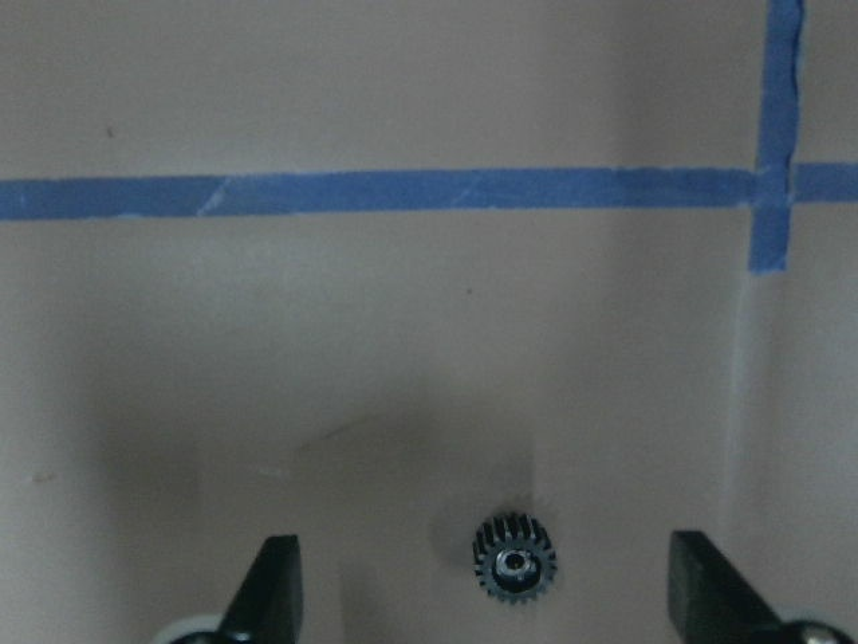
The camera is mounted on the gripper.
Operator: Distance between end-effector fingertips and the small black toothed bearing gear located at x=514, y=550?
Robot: about 0.5 inches
